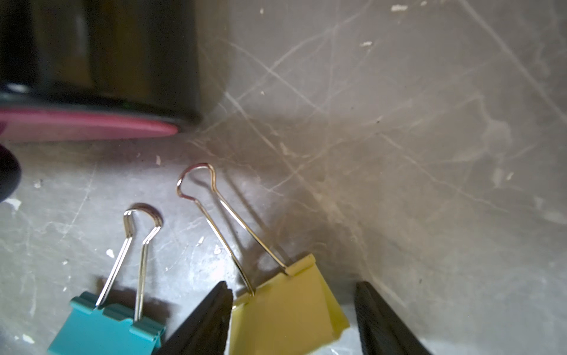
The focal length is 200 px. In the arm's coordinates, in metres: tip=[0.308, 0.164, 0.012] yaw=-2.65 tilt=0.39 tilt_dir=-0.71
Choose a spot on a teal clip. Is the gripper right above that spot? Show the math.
Teal clip: pixel (111, 329)
Where the gripper would land: (290, 292)
Error right in the picture ≈ -0.094 m
Error up in the picture ≈ -0.026 m
Picture right, in the arm's axes = (cos(yaw), sin(yaw)) = (cos(-2.65), sin(-2.65)) = (-0.882, -0.472)
Picture up, in the arm's axes = (-sin(yaw), cos(yaw)) = (0.472, -0.882)
Move = error right × picture right + error up × picture up = -0.094 × (-0.882, -0.472) + (-0.026) × (0.472, -0.882) = (0.071, 0.067) m
New position = tip + move = (0.308, 0.164) + (0.071, 0.067) = (0.379, 0.231) m
Length of the move = √(0.071² + 0.067²) = 0.098 m
Lined up (within 0.02 m)? 0.098 ≥ 0.02, so no
